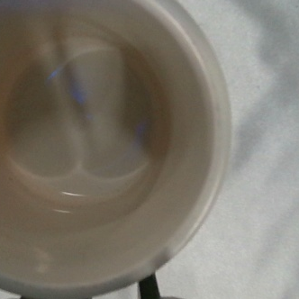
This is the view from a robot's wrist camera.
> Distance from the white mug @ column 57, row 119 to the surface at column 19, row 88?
It's about 2.4 cm.
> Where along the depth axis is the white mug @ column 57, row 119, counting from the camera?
Its depth is about 16.9 cm.
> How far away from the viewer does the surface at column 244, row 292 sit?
20.5 cm or so.
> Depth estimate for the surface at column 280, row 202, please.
It's 20.2 cm away.
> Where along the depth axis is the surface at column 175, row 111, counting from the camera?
Approximately 16.4 cm.
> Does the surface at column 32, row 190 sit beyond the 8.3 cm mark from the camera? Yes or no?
Yes.
